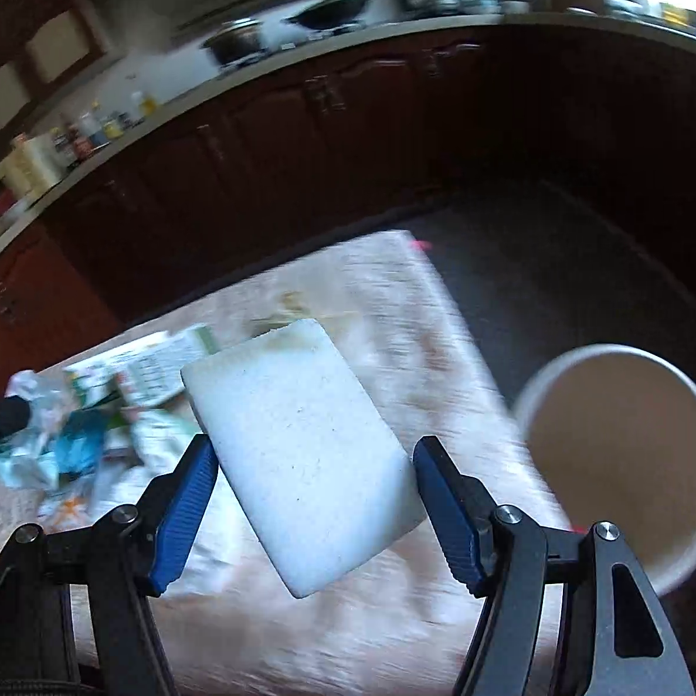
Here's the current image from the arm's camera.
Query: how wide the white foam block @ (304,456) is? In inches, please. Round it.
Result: about 2 inches
